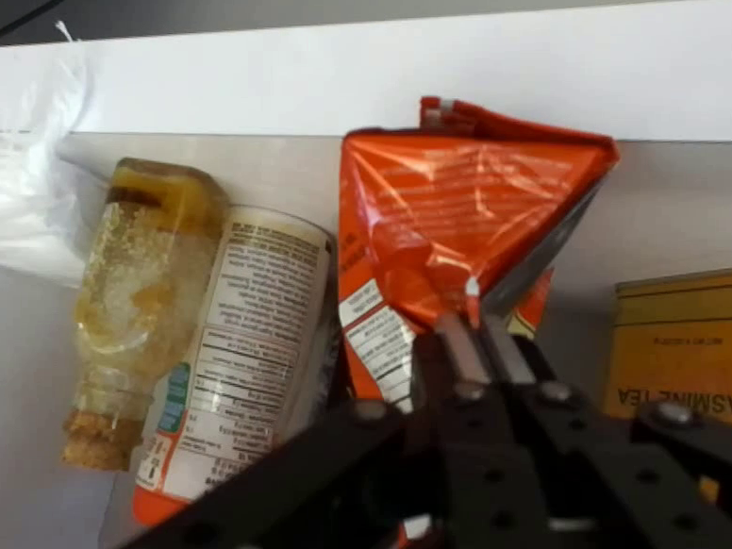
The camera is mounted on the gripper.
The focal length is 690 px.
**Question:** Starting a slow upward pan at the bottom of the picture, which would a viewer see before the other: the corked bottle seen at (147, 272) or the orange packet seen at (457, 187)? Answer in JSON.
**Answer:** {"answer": "the corked bottle"}

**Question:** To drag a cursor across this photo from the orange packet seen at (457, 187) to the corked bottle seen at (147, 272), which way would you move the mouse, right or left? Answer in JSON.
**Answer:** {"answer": "left"}

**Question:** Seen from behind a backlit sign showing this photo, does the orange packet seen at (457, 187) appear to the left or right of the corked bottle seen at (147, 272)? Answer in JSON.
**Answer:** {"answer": "left"}

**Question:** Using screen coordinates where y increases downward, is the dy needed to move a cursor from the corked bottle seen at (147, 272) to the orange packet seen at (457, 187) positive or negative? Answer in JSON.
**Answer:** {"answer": "negative"}

